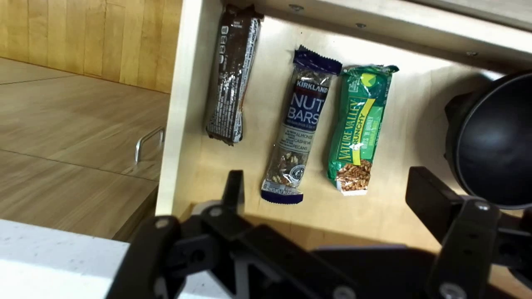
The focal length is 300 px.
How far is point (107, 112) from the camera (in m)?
0.62
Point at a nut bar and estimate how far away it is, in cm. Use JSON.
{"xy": [297, 135], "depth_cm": 30.1}
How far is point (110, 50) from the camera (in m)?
0.99
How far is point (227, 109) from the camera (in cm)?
28.7
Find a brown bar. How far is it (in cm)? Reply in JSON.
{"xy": [233, 79], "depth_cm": 28.1}
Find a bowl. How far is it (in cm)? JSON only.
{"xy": [498, 141], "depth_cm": 29.1}
